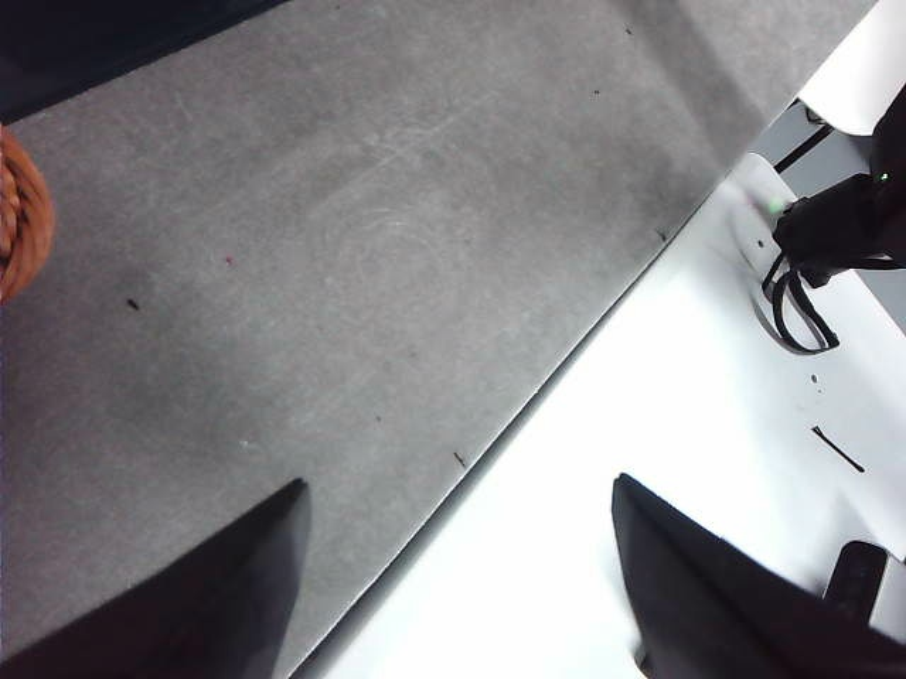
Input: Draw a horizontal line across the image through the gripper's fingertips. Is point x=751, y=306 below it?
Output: no
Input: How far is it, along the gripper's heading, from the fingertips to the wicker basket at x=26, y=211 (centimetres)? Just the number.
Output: 9.1
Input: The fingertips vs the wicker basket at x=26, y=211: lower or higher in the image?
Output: lower
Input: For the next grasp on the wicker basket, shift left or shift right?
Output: left
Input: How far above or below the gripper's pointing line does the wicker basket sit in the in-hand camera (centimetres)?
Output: up by 3.9
